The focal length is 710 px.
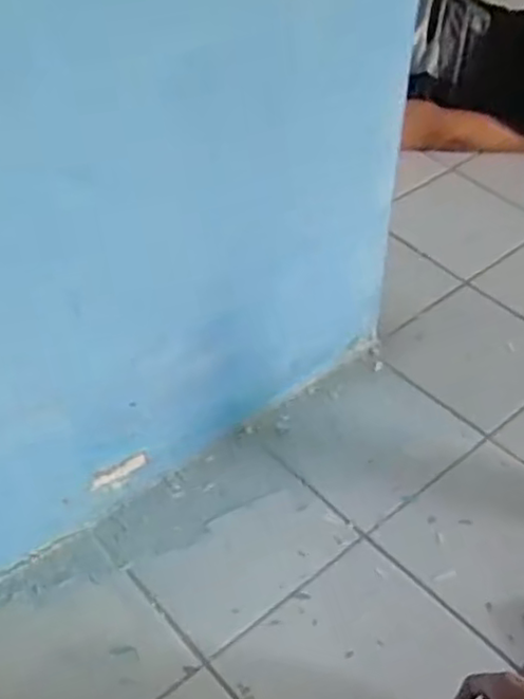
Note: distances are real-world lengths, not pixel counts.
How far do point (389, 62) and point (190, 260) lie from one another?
0.255m

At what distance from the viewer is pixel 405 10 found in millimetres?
660

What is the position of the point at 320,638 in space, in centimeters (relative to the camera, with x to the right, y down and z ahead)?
(5.2, 26.5, 62.3)

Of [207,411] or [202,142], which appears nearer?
[202,142]

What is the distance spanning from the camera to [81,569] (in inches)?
27.69

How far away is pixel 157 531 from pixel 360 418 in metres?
0.271

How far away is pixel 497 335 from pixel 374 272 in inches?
8.14

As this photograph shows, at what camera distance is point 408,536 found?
27.63 inches

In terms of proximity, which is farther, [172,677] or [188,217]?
[188,217]

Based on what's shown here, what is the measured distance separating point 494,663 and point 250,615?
0.749ft

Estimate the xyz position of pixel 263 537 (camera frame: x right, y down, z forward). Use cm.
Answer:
(0.1, 19.3, 71.3)

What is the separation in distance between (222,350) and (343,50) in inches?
11.81

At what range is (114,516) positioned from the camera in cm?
75.0

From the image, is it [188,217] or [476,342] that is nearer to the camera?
[188,217]

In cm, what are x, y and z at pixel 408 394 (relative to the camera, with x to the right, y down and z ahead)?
(17.9, 5.6, 85.9)

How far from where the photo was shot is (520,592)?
0.632 m

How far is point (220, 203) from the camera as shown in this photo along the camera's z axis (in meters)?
0.696

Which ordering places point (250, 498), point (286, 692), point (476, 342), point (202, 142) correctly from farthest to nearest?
point (476, 342)
point (250, 498)
point (202, 142)
point (286, 692)

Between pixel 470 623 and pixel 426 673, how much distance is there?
0.217 ft

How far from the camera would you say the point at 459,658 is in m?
0.594

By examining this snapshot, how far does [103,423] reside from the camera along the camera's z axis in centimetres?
70.1

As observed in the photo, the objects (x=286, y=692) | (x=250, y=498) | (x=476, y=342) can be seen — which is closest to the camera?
(x=286, y=692)

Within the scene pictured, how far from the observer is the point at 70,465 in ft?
2.295
